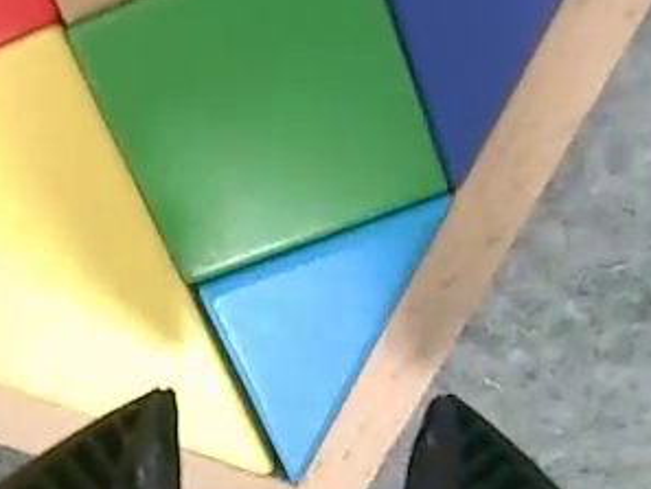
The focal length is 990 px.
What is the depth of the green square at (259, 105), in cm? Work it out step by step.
Physical span ≈ 3.7 cm
Endpoints: (126, 159), (400, 49)
Span in pixels = √((400 - 126)² + (159 - 49)²) = 295 px
Distance = focal length · physical span / span in pixels = 990 · 3.7 / 295 = 12.4 cm
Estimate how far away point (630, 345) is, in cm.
14.8
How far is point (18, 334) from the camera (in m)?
0.137
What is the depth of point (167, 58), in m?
0.120
